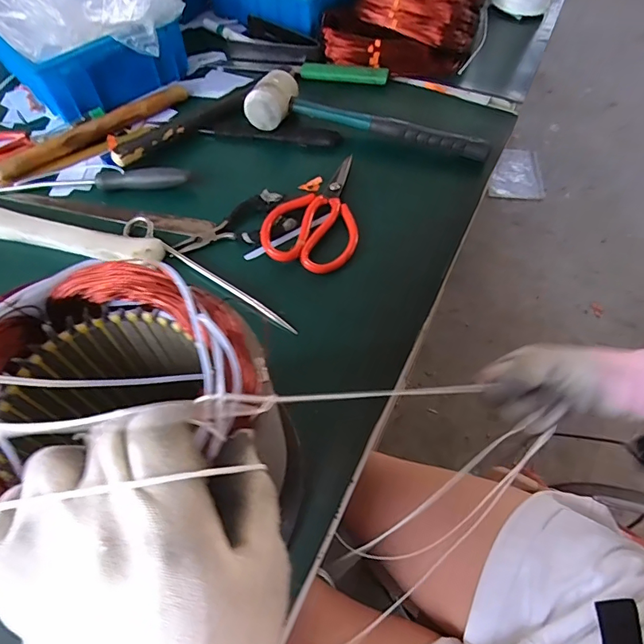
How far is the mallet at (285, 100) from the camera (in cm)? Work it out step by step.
Edges: (243, 111), (490, 145)
Real size ≈ 29.8 cm
Size in pixels = √((490 − 243)² + (145 − 111)²) = 249 px
Focal length ≈ 450 px
Distance from the camera = focal length × real size ÷ size in pixels = 450 × 29.8 ÷ 249 = 53.9 cm
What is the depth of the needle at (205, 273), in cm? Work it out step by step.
Edges: (123, 228), (297, 331)
Real size ≈ 19.8 cm
Size in pixels = √((297 − 123)² + (331 − 228)²) = 202 px
Distance from the camera = focal length × real size ÷ size in pixels = 450 × 19.8 ÷ 202 = 44.1 cm
